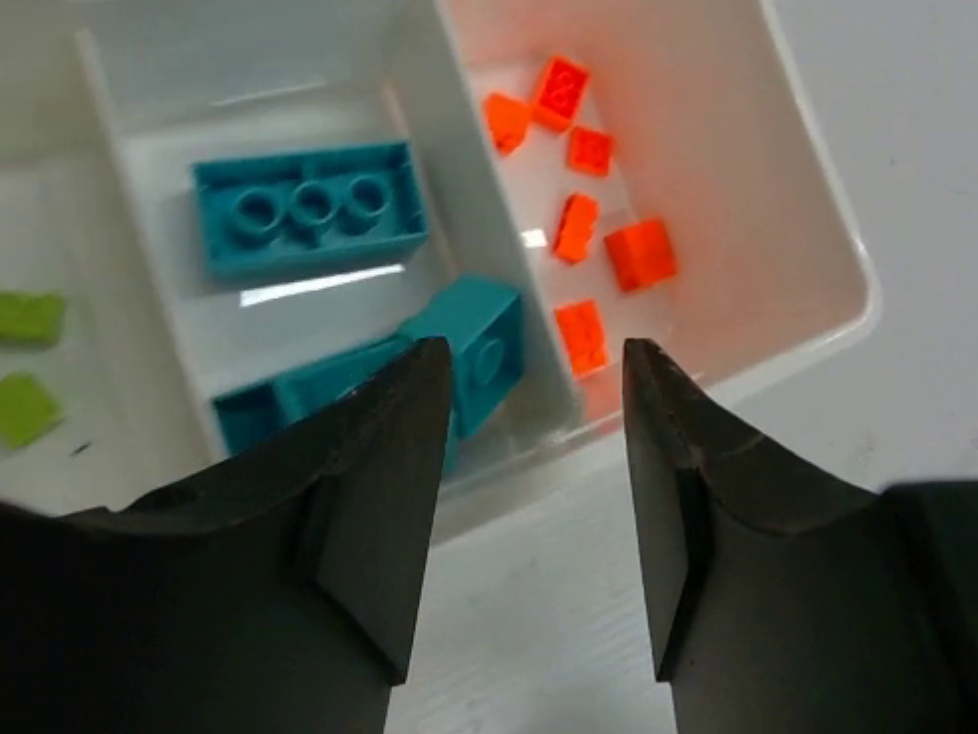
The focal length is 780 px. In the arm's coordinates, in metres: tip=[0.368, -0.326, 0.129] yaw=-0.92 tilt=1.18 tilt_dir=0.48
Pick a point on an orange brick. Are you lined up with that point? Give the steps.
Orange brick: at (579, 319)
Spot straight below the gripper: (461, 387)
Error right in the image ≈ 0.053 m
Error up in the image ≈ 0.030 m
Image right, in the arm's axes = (cos(yaw), sin(yaw)) = (cos(-0.92), sin(-0.92)) = (0.606, -0.796)
Image up, in the arm's axes = (-sin(yaw), cos(yaw)) = (0.796, 0.606)
Move = error right × image right + error up × image up = 0.053 × (0.606, -0.796) + 0.030 × (0.796, 0.606) = (0.056, -0.024) m
New position = tip + move = (0.368, -0.326) + (0.056, -0.024) = (0.424, -0.350) m
Length of the move = √(0.056² + (-0.024)²) = 0.061 m
Lined up (within 0.02 m)? 0.061 ≥ 0.02, so no
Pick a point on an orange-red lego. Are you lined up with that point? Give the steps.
Orange-red lego: at (641, 249)
Spot straight below the gripper: (461, 387)
Error right in the image ≈ 0.075 m
Error up in the image ≈ 0.056 m
Image right, in the arm's axes = (cos(yaw), sin(yaw)) = (cos(-0.92), sin(-0.92)) = (0.606, -0.796)
Image up, in the arm's axes = (-sin(yaw), cos(yaw)) = (0.796, 0.606)
Move = error right × image right + error up × image up = 0.075 × (0.606, -0.796) + 0.056 × (0.796, 0.606) = (0.090, -0.026) m
New position = tip + move = (0.368, -0.326) + (0.090, -0.026) = (0.458, -0.352) m
Length of the move = √(0.090² + (-0.026)²) = 0.094 m
Lined up (within 0.02 m)? 0.094 ≥ 0.02, so no
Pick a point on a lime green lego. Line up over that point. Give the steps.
Lime green lego: at (12, 406)
Spot straight below the gripper: (461, 387)
Error right in the image ≈ -0.107 m
Error up in the image ≈ -0.005 m
Image right, in the arm's axes = (cos(yaw), sin(yaw)) = (cos(-0.92), sin(-0.92)) = (0.606, -0.796)
Image up, in the arm's axes = (-sin(yaw), cos(yaw)) = (0.796, 0.606)
Move = error right × image right + error up × image up = -0.107 × (0.606, -0.796) + (-0.005) × (0.796, 0.606) = (-0.069, 0.082) m
New position = tip + move = (0.368, -0.326) + (-0.069, 0.082) = (0.299, -0.244) m
Length of the move = √((-0.069)² + 0.082²) = 0.107 m
Already lined up (within 0.02 m)? 0.107 ≥ 0.02, so no
